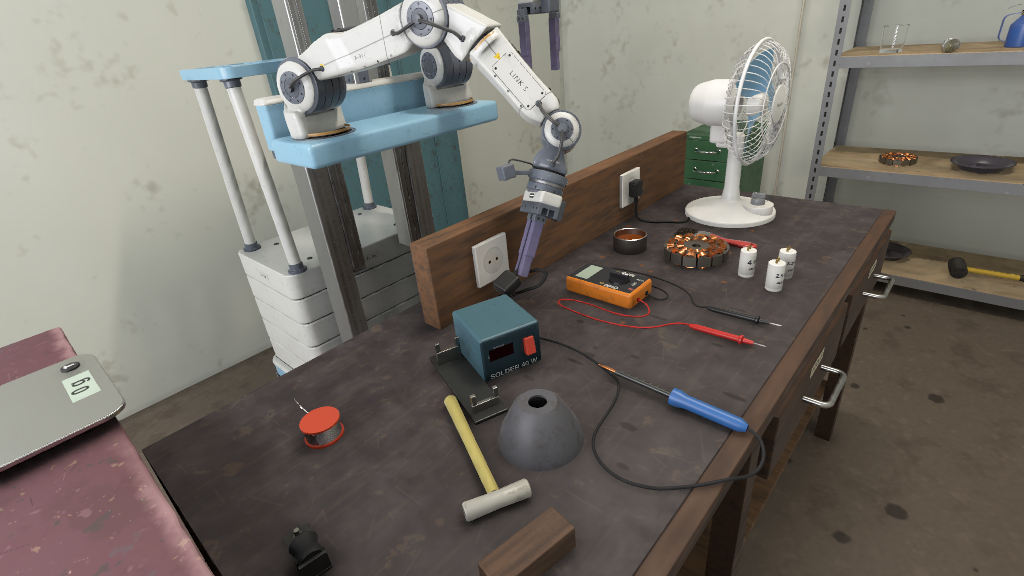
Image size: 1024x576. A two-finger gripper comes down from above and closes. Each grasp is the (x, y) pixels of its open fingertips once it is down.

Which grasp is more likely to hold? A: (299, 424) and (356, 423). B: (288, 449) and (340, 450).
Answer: A

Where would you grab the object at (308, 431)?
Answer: [[296, 442], [349, 421]]

